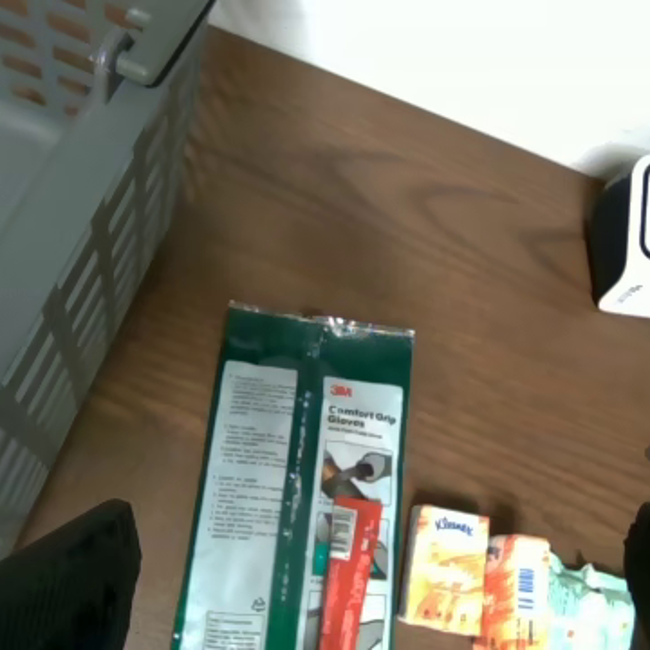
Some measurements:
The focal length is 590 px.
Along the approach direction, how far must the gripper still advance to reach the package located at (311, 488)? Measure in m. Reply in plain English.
Looking down the gripper's axis, the fingertips are behind the package located at (311, 488) by 0.233 metres.
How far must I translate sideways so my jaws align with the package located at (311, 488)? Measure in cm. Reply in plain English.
To be in line with the package located at (311, 488), the fingertips should slide 4.4 centimetres to the left.
